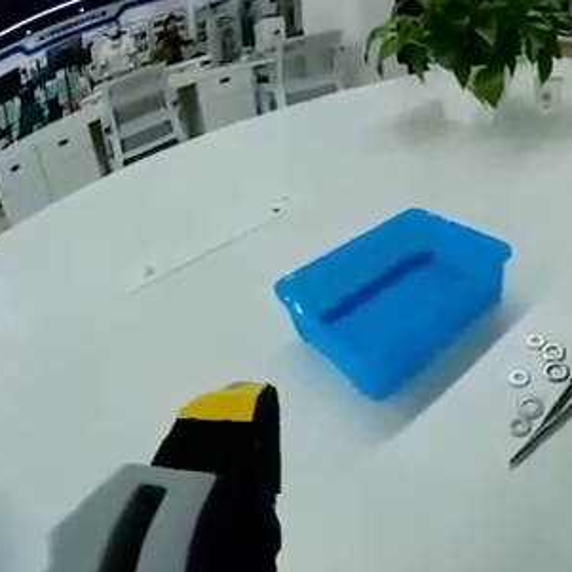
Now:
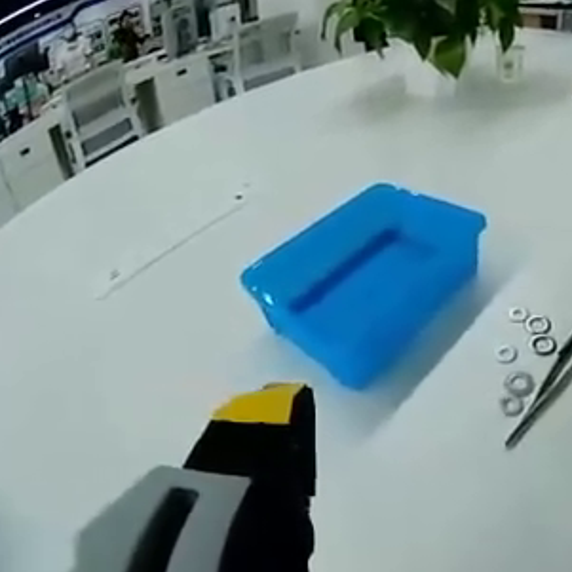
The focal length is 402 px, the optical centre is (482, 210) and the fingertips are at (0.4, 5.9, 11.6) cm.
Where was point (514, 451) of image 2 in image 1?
[518, 470]
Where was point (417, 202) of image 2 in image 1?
[449, 228]
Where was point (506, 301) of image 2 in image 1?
[525, 328]
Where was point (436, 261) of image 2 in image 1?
[462, 285]
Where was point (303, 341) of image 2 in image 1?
[330, 350]
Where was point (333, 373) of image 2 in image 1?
[355, 382]
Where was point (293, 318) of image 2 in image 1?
[322, 328]
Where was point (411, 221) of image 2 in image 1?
[442, 246]
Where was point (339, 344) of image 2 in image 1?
[364, 356]
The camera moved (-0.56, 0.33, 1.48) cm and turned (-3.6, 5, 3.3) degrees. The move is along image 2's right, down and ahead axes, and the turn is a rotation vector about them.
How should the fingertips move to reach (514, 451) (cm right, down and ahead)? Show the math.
Match in image 1: (518, 470)
Lens distortion: too large to triangulate
Estimated depth ≈ 20.6 cm
Right of the camera ≈ 1.9 cm
Down from the camera ≈ 14.3 cm
Offset = (right, down, depth) - fingertips = (1.9, 14.3, 20.6) - (0.4, 5.9, 11.6) = (1.5, 8.4, 9.0) cm
Would the fingertips close on that exact spot? no
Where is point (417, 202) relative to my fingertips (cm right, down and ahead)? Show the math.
Match in image 1: (449, 228)
Lens distortion: small
Without the rotation = (449, 228) rotated by (3.6, -5, -3.3) degrees = (414, 206)
Disparity in y = 206 - 202 = 4 px, too small to triangulate
Estimated depth ≈ 35.8 cm
Right of the camera = (x - centre x) · depth / focal length = (417 - 482) · 35.8 / 402 = -5.8 cm
Down from the camera = (y - centre y) · depth / focal length = (202 - 210) · 35.8 / 402 = -0.7 cm
Offset = (right, down, depth) - fingertips = (-5.8, -0.7, 35.8) - (0.4, 5.9, 11.6) = (-6.2, -6.6, 24.2) cm
Would the fingertips close on that exact spot? no
